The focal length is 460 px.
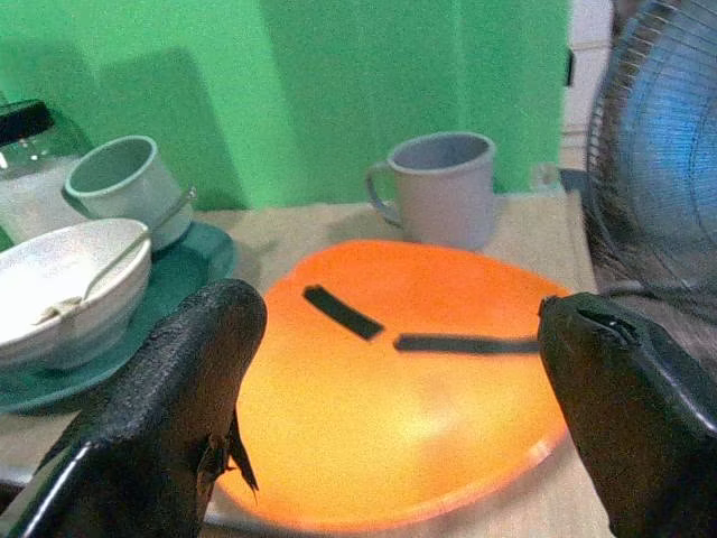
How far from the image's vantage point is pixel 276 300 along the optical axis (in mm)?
348

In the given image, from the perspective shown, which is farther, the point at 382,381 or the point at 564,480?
the point at 382,381

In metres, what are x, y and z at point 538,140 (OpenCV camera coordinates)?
(0.157, -0.115, 0.405)

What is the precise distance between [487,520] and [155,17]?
1.592 ft

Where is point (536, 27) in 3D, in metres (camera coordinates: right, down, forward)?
(0.137, -0.191, 0.355)

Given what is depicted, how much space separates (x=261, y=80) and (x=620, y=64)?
361 millimetres

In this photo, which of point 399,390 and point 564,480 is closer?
point 564,480

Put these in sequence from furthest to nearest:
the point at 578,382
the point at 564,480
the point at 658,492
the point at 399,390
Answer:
the point at 399,390, the point at 564,480, the point at 578,382, the point at 658,492

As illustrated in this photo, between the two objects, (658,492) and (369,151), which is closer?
(658,492)

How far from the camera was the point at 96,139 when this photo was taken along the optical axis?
516 millimetres

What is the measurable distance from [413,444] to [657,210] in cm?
40.3

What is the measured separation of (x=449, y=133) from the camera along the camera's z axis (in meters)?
0.382

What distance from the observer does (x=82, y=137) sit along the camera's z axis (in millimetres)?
521

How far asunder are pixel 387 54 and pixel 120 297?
0.291m

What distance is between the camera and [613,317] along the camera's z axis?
0.078 m

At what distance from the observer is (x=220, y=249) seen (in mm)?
398

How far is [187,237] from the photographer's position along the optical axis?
43.0 centimetres

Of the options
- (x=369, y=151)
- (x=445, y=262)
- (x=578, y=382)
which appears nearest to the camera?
(x=578, y=382)

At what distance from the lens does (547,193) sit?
0.429 meters

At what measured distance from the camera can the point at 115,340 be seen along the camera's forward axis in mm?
335

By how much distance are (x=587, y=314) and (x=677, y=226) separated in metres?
0.489

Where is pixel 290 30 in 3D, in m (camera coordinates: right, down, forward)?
(-0.064, -0.212, 0.402)

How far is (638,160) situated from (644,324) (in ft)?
1.545
